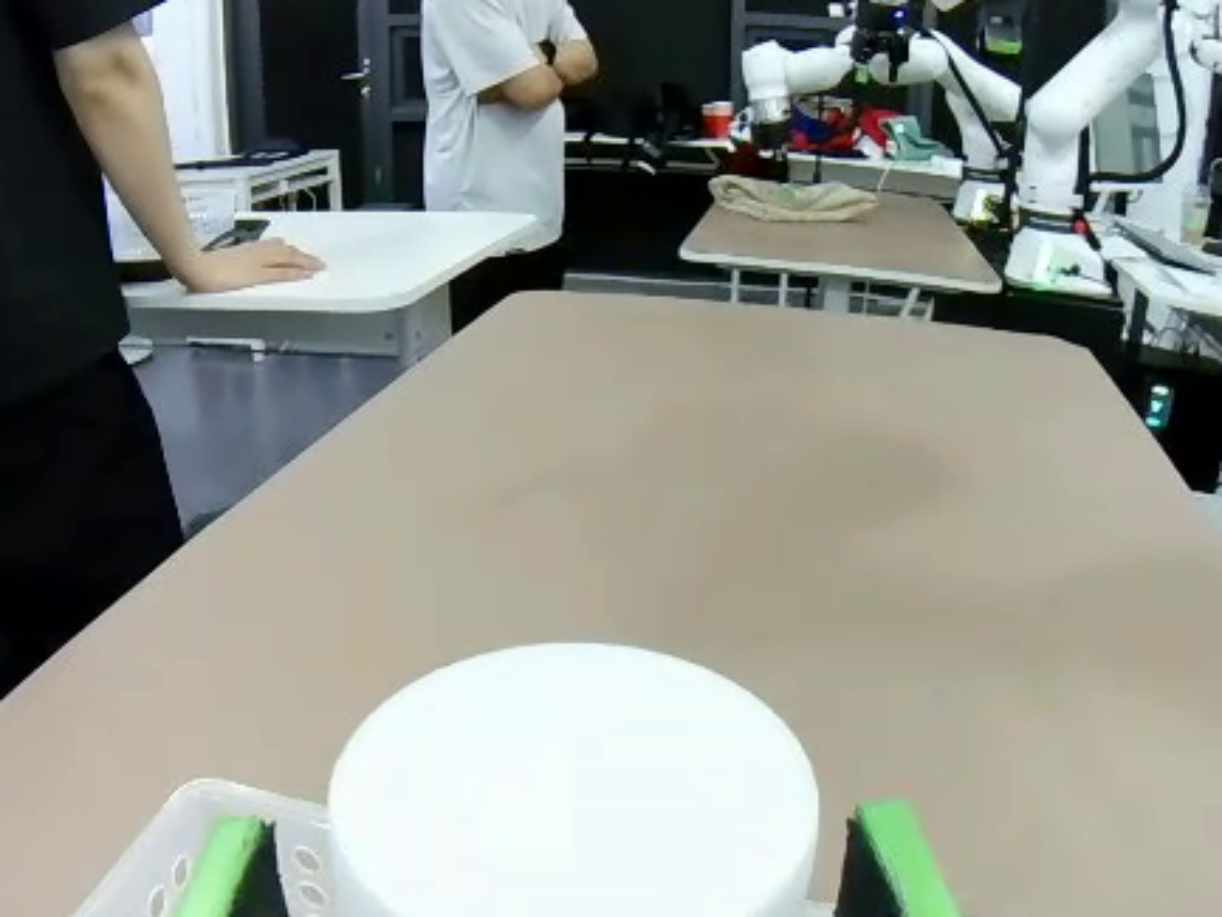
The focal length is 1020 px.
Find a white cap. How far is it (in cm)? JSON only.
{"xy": [574, 828], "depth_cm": 10.7}
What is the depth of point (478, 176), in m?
2.126
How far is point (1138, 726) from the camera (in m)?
0.389
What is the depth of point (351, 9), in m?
4.925
